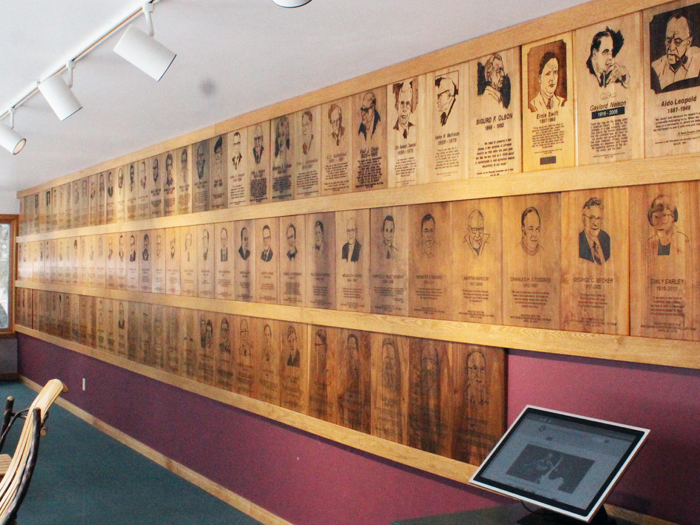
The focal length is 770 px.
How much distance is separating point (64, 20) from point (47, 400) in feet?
4.99

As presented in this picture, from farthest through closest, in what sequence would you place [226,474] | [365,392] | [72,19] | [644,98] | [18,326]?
[18,326] > [226,474] > [365,392] > [72,19] > [644,98]

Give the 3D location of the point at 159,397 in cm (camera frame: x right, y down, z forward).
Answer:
(-147, 104, 586)

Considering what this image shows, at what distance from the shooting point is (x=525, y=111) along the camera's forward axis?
9.65 ft

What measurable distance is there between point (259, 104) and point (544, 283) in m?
2.35

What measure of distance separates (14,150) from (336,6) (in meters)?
2.63

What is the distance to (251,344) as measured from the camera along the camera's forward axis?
463 centimetres

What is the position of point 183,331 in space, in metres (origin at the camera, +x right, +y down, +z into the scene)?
(-1.19, 0.50, 5.47)

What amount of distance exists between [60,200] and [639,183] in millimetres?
7090

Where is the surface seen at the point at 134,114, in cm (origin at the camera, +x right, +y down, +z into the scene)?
(-139, -95, 497)

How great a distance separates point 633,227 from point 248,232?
104 inches

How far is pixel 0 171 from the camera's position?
7883mm

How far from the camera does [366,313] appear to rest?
12.1 ft

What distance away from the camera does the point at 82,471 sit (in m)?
5.54

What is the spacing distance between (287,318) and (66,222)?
4.71 metres

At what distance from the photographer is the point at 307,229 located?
4132 mm

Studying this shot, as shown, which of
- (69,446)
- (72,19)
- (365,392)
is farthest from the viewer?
(69,446)

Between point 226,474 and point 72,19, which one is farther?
point 226,474

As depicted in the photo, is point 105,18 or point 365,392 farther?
point 365,392

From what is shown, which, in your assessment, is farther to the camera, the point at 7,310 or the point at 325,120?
the point at 7,310

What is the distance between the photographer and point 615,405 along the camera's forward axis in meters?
2.61

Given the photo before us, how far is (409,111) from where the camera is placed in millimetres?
3480

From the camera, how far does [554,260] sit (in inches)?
110
